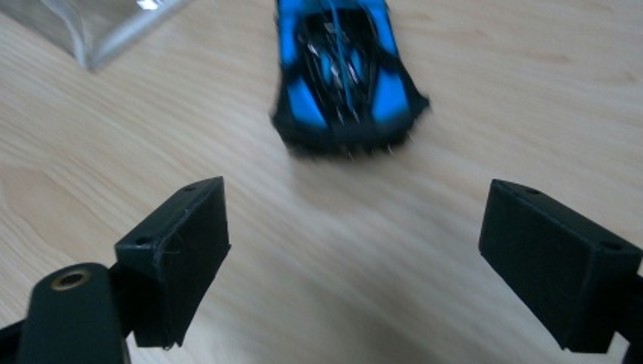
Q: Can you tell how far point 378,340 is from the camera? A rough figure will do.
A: approximately 12 centimetres
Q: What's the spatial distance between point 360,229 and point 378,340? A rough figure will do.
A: approximately 5 centimetres
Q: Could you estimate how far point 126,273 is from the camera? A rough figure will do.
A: approximately 6 centimetres
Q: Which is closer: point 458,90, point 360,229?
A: point 360,229
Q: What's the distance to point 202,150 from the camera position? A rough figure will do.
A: approximately 18 centimetres
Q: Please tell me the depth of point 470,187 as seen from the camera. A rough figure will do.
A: approximately 15 centimetres
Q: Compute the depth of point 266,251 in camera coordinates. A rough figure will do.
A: approximately 15 centimetres
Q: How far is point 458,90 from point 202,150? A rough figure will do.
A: approximately 15 centimetres
